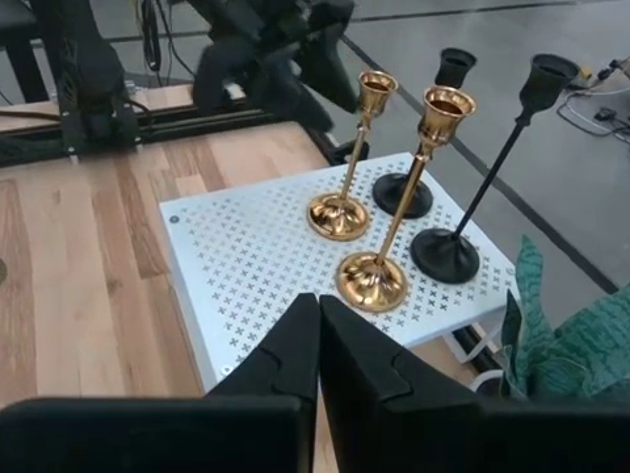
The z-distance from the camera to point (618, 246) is 209.3 cm.
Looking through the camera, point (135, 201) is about 64.1 cm away.
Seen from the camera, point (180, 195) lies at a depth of 66.6 cm.
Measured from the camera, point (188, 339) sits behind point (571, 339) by 12.2 cm.
